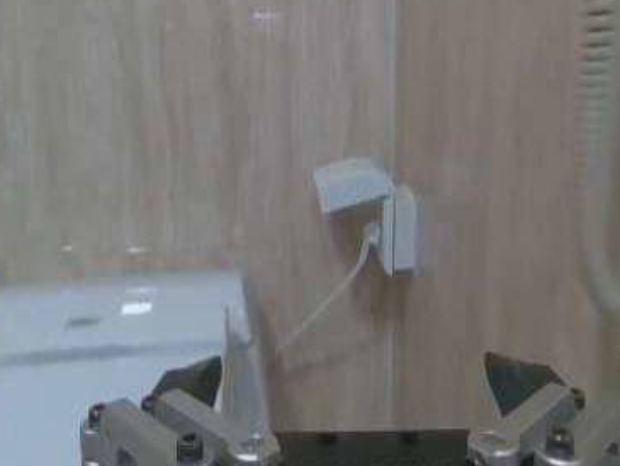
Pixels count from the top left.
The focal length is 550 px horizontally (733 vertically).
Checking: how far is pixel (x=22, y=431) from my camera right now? 62.7 centimetres.
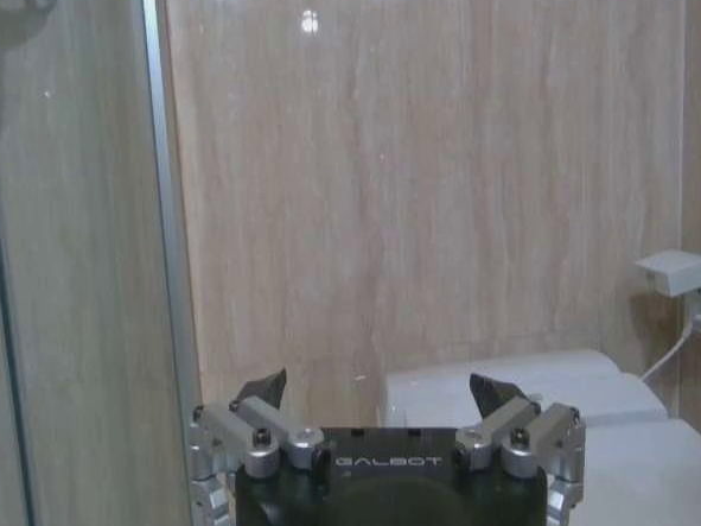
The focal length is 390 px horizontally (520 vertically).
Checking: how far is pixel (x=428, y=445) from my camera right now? 14.0 centimetres.
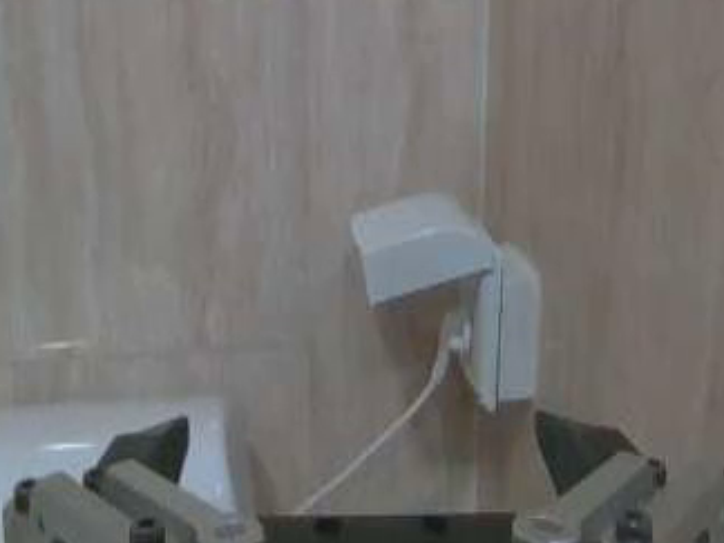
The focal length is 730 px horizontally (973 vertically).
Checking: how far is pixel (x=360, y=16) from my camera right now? 70.9 centimetres.
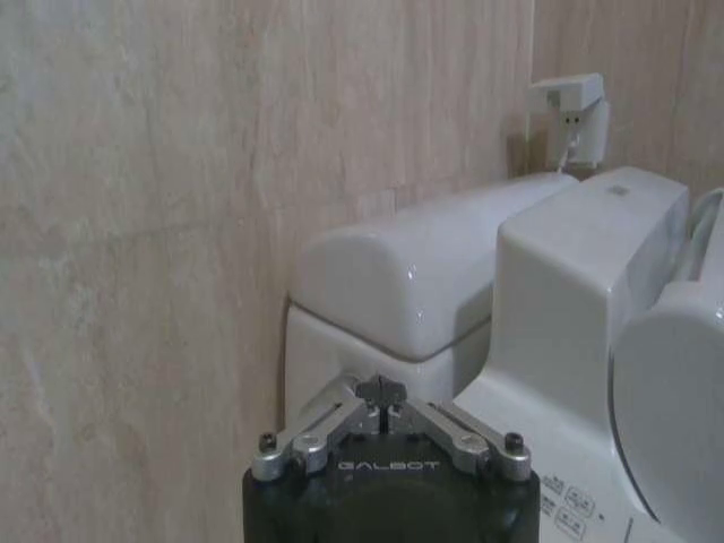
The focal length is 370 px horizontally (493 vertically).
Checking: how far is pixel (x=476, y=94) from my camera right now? 64.0 centimetres.
